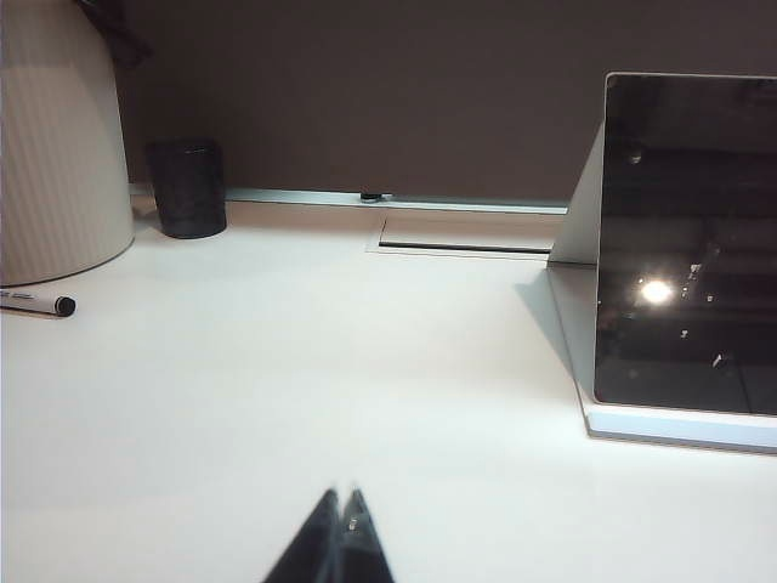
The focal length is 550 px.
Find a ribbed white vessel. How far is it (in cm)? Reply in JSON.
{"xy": [54, 135], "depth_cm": 48.3}
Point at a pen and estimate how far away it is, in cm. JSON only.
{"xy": [40, 306], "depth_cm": 47.1}
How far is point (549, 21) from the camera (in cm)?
61.4
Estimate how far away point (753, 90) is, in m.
0.37
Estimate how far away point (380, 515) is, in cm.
29.4
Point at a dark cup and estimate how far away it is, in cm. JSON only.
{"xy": [188, 187], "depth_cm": 61.5}
